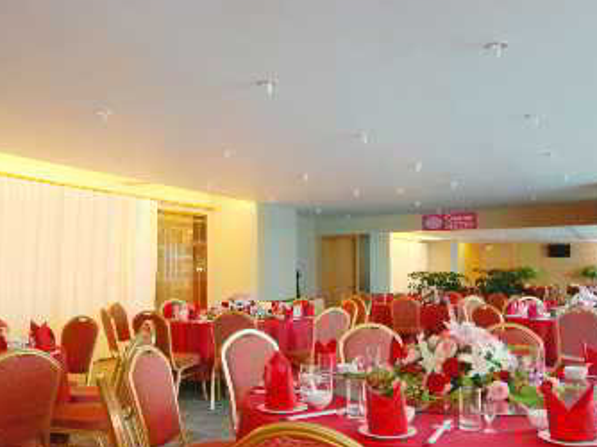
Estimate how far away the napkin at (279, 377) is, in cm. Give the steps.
Opposite edges: (278, 351), (280, 411)
Physical size ~ 23.3 cm
Size in pixels = sqrt((280 - 278)**2 + (411 - 351)**2) = 60 px
Focal length ~ 600 px
Depth = focal length * physical size / size in pixels = 600 * 23.3 / 60 = 233.0 cm
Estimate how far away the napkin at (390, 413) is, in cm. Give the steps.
Opposite edges: (392, 382), (392, 438)
Physical size ~ 18.9 cm
Size in pixels = 438 - 382 = 56 px
Depth = focal length * physical size / size in pixels = 600 * 18.9 / 56 = 202.5 cm
